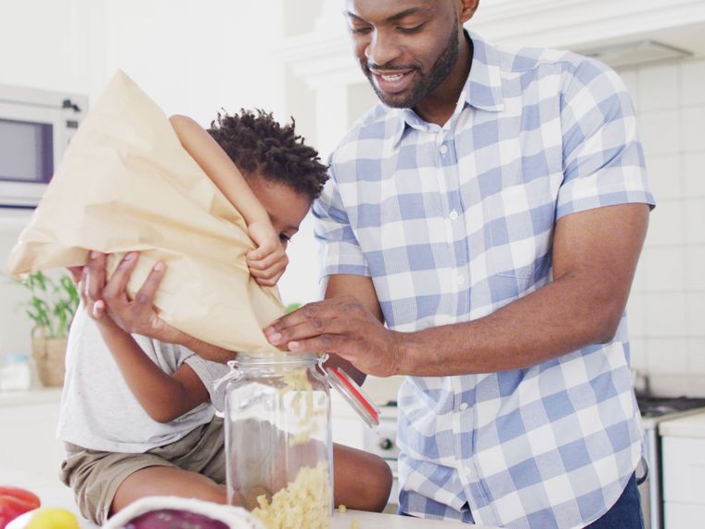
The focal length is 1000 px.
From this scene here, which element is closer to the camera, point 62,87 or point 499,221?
point 499,221

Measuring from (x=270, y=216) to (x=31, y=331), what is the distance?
284 centimetres

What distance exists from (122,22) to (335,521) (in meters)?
3.04

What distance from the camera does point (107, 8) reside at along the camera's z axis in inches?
154

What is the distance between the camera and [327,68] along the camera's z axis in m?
3.00

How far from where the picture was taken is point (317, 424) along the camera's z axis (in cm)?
111

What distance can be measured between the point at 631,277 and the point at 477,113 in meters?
0.33

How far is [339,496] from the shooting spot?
53.5 inches

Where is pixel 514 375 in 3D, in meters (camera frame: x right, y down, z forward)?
(0.23, 0.15, 1.39)

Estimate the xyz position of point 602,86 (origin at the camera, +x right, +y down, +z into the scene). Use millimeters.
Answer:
(335, -238, 1341)

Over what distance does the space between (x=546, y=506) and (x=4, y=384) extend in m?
2.72

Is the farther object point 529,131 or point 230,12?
point 230,12

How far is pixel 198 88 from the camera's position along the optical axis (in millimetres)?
3576

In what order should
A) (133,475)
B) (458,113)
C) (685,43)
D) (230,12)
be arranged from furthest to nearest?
(230,12), (685,43), (458,113), (133,475)

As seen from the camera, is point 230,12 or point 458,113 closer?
point 458,113

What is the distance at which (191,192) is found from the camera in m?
1.03

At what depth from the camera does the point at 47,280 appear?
398 cm

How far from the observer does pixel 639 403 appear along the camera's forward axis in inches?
103

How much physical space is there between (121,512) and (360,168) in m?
0.78

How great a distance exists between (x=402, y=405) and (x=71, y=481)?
0.51m

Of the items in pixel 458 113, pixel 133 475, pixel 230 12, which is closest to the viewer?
pixel 133 475

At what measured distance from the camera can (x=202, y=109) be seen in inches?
140

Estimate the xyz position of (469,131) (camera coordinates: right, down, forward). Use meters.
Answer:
(0.17, -0.19, 1.43)
